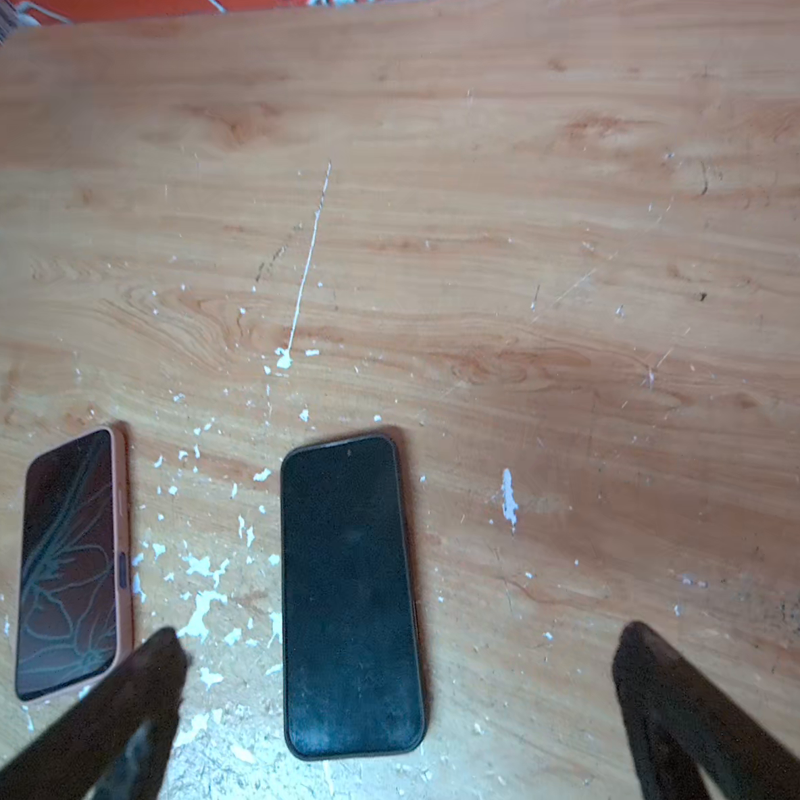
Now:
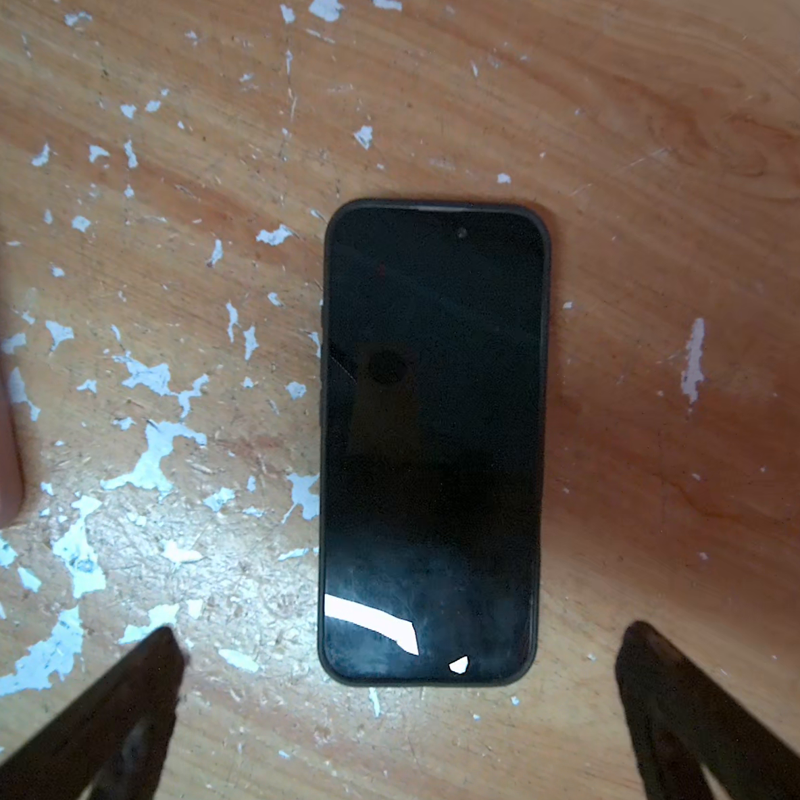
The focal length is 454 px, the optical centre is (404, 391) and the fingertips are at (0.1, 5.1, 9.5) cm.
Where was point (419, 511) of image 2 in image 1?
[340, 624]
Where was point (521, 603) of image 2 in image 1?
[411, 684]
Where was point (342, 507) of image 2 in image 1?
[295, 628]
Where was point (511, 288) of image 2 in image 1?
[380, 477]
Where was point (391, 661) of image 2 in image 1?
[331, 738]
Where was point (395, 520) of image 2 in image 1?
[327, 633]
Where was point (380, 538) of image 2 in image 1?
[317, 647]
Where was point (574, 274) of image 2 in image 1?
[424, 460]
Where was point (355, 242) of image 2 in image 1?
[294, 471]
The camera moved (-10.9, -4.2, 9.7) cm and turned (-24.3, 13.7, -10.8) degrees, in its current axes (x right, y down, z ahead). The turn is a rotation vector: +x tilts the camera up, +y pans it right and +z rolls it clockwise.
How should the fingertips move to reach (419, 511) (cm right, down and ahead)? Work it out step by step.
Same point in image 1: (340, 624)
Lens distortion: small
With the camera's turn undone = (340, 624) rotated by (24.3, -13.7, 10.8) degrees = (212, 397)
Parallax in x = 212 - 419 = -207 px
Pixels from centre = 212 - 404 = -192 px
Depth = (focal length * move right - pixels from centre * move ahead) / parallax = (454 * (-10.9) - (-192) * 9.7) / (-207) = (-4948.6 - (-1862.4)) / (-207) = -3086.2 / (-207) = 14.9 cm
Right of the camera ≈ 0.5 cm
Down from the camera ≈ 3.7 cm
From the fingertips = (right, down, depth) - fingertips = (0.5, 3.7, 14.9) - (0.1, 5.1, 9.5) = (0.4, -1.4, 5.4) cm
Between the fingers? no
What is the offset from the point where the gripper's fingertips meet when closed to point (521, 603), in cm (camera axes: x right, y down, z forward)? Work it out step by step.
Same point in image 1: (411, 684)
Lens distortion: small
With the camera's turn undone = (411, 684) rotated by (24.3, -13.7, 10.8) degrees = (275, 452)
Parallax in x = 275 - 521 = -246 px
Pixels from centre = 275 - 404 = -129 px
Depth = (focal length * move right - pixels from centre * move ahead) / parallax = (454 * (-10.9) - (-129) * 9.7) / (-246) = (-4948.6 - (-1251.3)) / (-246) = -3697.3 / (-246) = 15.0 cm
Right of the camera ≈ 3.9 cm
Down from the camera ≈ 6.6 cm
From the fingertips = (right, down, depth) - fingertips = (3.9, 6.6, 15.0) - (0.1, 5.1, 9.5) = (3.8, 1.5, 5.5) cm
Between the fingers? no
